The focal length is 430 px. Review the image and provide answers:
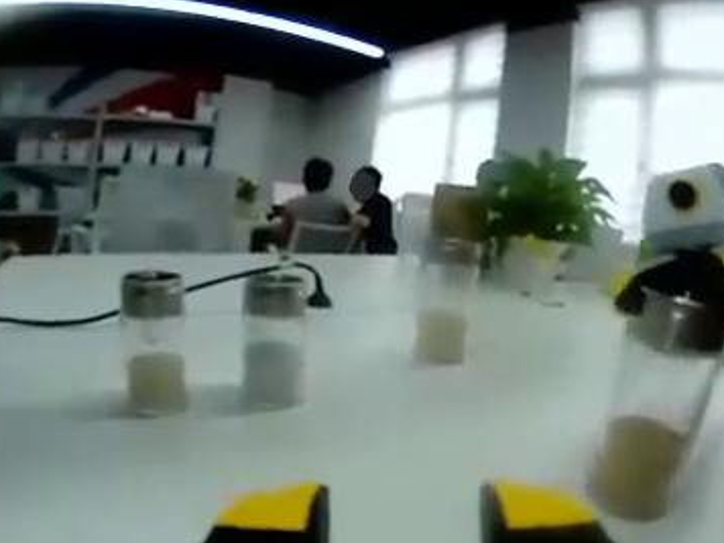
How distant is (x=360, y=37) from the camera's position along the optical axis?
13.552 feet

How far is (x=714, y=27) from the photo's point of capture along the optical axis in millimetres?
1612

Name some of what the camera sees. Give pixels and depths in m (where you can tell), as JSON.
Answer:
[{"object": "seasoning bottle", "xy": [659, 411], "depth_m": 0.166}, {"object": "potted plant", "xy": [544, 206], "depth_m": 1.016}, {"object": "black cable", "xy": [51, 322]}]

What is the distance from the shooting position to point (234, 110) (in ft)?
16.02

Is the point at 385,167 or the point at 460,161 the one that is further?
the point at 385,167

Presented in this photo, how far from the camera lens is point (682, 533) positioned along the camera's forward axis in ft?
0.50

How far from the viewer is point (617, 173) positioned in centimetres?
231.2

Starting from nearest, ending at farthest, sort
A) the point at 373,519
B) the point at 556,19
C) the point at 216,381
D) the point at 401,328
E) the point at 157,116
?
the point at 373,519 → the point at 216,381 → the point at 401,328 → the point at 556,19 → the point at 157,116

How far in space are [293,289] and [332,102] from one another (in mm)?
5382

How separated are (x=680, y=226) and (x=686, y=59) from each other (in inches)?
105.75

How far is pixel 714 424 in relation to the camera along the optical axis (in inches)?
11.23

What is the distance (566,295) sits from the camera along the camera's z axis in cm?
101.8

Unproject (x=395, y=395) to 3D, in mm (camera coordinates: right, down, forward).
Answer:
(27, 102, 340)

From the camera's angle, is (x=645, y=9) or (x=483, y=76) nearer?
(x=645, y=9)

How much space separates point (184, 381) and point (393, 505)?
167mm

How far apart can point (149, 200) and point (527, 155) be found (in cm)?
252.2

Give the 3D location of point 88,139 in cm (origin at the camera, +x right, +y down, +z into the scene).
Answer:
(-310.4, -152.0, 391.7)

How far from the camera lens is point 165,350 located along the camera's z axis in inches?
10.13
